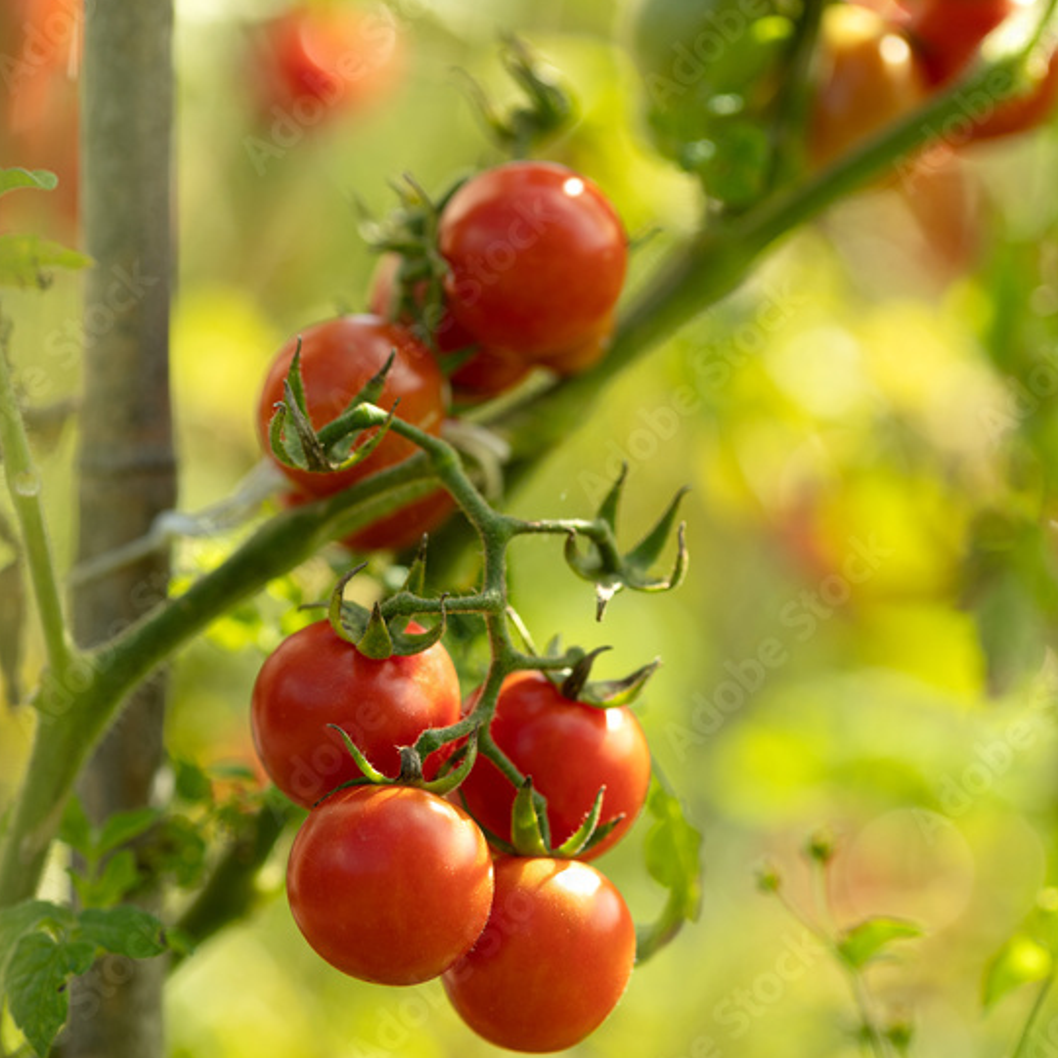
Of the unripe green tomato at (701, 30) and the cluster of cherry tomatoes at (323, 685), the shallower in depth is the cluster of cherry tomatoes.
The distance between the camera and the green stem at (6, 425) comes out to 329 mm.
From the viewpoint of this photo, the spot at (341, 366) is 374 mm away.
